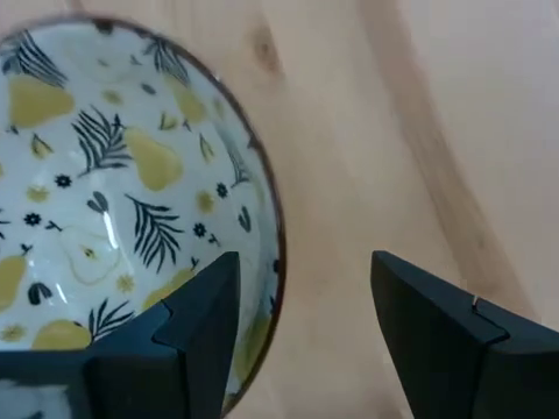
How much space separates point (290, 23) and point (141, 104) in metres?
0.061

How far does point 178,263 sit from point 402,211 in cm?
8.3

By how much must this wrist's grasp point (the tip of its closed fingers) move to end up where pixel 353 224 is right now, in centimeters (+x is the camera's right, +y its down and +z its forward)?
(1.6, -1.3, 2.5)

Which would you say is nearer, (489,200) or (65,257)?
(489,200)

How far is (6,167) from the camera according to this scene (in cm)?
12.9

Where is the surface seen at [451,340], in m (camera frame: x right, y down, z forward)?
(0.031, 0.024, 0.069)

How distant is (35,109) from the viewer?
4.83 inches

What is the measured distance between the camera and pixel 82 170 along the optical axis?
0.460 feet

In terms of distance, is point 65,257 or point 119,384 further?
point 65,257

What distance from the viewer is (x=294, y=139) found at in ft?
0.454

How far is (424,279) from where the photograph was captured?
3.38 inches

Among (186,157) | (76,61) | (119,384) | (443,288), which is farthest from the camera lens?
(186,157)

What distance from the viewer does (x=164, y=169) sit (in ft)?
0.450

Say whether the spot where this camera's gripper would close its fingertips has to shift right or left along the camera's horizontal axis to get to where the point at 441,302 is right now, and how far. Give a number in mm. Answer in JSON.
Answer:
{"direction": "right", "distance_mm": 22}

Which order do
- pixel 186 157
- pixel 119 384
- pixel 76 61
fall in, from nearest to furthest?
pixel 119 384 → pixel 76 61 → pixel 186 157

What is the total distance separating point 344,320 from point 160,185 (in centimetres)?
8.4

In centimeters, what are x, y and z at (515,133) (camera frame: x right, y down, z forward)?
(7.6, -2.5, 12.0)

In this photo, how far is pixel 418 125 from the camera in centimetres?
12.8

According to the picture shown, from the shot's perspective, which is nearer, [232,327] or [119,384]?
[119,384]

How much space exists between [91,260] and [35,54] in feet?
0.244

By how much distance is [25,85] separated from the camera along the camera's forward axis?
116mm

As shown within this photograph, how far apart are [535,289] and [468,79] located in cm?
7.2

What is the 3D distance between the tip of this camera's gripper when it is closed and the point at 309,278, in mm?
32

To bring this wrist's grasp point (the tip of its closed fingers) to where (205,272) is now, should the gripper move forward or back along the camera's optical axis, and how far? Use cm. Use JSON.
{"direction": "back", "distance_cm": 2.0}

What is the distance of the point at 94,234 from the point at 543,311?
16.0cm

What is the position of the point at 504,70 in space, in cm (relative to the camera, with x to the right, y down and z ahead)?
(7.3, -4.5, 12.0)

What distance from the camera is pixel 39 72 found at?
0.113m
